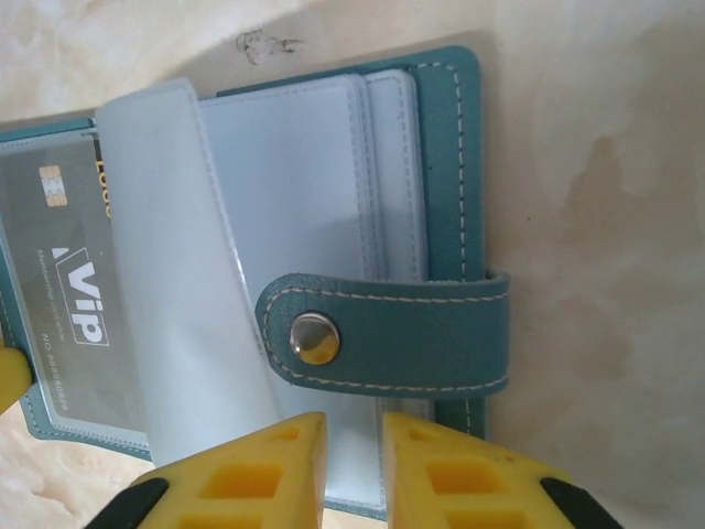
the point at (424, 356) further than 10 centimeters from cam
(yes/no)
No
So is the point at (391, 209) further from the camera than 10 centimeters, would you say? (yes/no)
No
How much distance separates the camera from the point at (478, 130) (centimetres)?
About 7.7 centimeters
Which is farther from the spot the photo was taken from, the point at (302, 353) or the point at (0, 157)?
The point at (0, 157)
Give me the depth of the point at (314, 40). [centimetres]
About 9.2 centimeters
